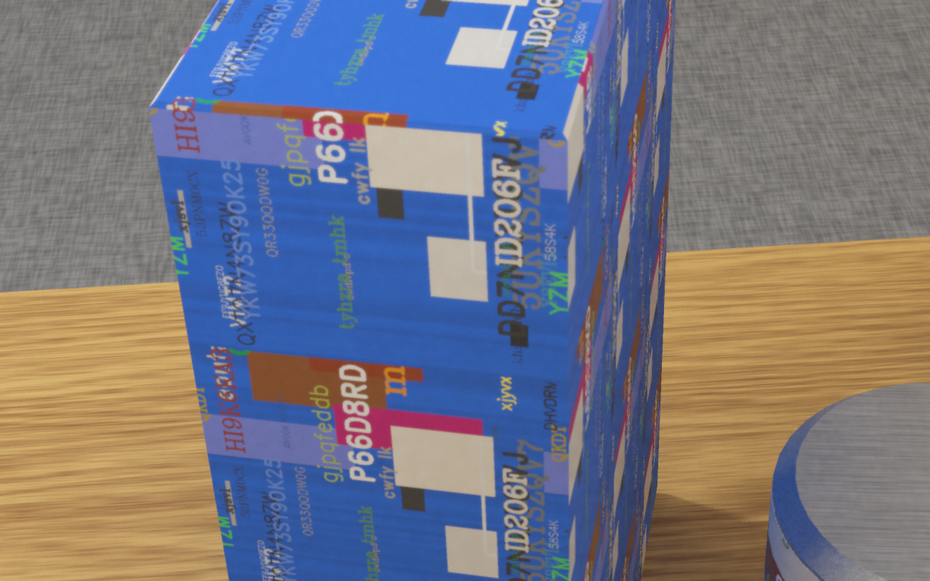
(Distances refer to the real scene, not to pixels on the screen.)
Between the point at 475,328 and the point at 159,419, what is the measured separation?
279mm

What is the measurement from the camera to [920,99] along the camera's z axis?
205.6 cm

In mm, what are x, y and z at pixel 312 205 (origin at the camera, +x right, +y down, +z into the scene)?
(-23, -13, 274)

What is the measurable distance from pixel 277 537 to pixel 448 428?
0.04 m

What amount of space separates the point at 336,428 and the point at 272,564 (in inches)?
1.51

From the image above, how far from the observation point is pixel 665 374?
0.55m

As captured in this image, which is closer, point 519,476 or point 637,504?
point 519,476

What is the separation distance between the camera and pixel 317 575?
1.066 feet

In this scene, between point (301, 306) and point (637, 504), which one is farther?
point (637, 504)

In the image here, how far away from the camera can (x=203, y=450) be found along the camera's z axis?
0.53 meters

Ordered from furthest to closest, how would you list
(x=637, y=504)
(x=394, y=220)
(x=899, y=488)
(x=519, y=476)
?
1. (x=637, y=504)
2. (x=899, y=488)
3. (x=519, y=476)
4. (x=394, y=220)

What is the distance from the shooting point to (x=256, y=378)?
0.979 ft

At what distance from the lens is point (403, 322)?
0.28 metres

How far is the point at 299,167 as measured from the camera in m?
0.27

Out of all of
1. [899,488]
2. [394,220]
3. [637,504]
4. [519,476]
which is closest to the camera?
[394,220]

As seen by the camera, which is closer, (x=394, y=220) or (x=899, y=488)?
(x=394, y=220)

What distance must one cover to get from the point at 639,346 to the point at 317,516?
0.12 metres

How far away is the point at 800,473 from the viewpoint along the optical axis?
337 mm

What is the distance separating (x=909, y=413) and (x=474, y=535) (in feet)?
0.31

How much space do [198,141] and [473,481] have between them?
7.6cm

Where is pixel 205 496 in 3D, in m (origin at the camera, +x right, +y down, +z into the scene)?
(-0.074, 0.059, 0.515)

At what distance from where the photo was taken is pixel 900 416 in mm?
348

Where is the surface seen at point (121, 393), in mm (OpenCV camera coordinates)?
(-106, 32, 553)
